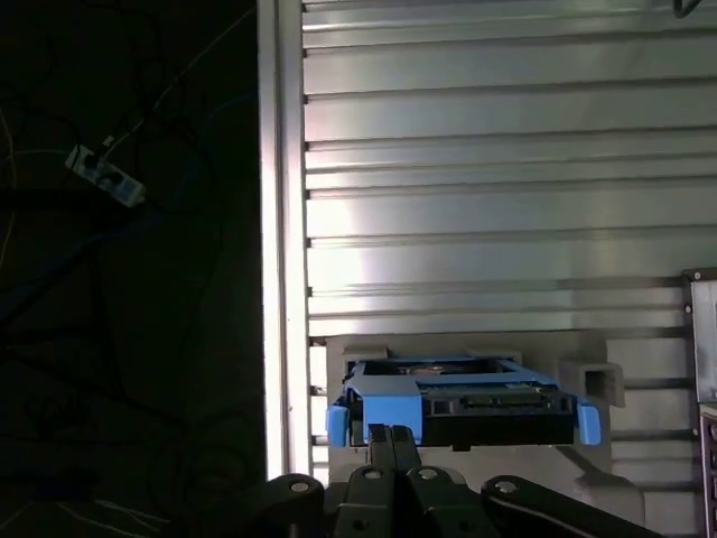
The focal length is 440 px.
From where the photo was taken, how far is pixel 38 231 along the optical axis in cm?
121.1

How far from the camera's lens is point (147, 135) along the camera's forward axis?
1.220 meters

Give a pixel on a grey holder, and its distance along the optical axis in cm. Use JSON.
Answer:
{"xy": [590, 380], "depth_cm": 32.7}

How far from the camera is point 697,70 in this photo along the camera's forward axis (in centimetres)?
35.2

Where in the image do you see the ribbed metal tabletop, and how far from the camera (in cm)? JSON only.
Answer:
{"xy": [482, 181], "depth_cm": 35.7}

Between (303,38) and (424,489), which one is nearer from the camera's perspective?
(424,489)

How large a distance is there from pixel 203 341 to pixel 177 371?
0.356ft

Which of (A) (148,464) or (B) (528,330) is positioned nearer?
(B) (528,330)

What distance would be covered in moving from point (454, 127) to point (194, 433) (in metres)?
1.125

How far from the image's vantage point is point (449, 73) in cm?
36.1

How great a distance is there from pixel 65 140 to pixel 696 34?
1402mm

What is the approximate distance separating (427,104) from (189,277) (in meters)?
0.999

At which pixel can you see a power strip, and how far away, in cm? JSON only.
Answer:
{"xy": [104, 175], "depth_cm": 121.1}

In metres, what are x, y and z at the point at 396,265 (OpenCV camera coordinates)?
(0.030, -0.008, 0.357)

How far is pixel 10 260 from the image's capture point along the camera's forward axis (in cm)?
121.0

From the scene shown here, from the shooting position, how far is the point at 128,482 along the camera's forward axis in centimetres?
119.5

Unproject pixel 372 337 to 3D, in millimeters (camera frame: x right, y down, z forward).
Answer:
(11, 50, 353)

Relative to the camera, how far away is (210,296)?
1.202m

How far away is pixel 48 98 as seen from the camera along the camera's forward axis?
1.227 m
